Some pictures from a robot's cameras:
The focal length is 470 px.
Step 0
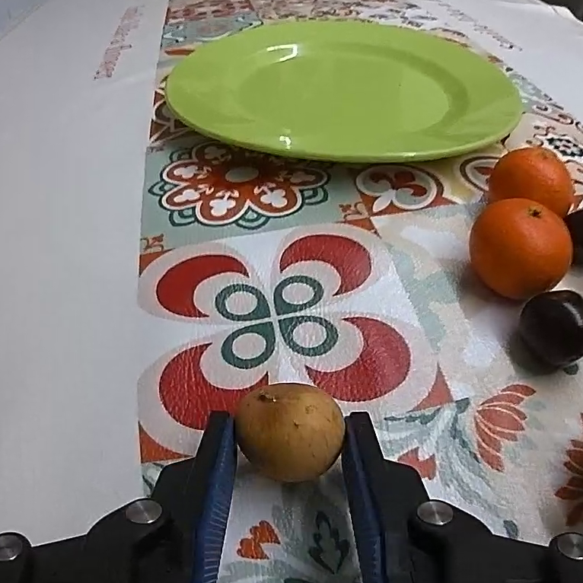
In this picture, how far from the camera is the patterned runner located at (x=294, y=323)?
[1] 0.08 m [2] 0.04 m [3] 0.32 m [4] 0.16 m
4

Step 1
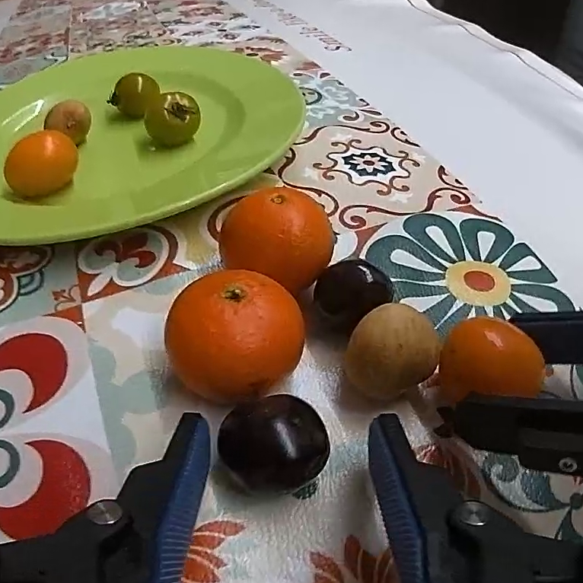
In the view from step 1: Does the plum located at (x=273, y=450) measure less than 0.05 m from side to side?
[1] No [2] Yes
2

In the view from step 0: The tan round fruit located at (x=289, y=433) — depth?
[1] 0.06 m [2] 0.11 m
2

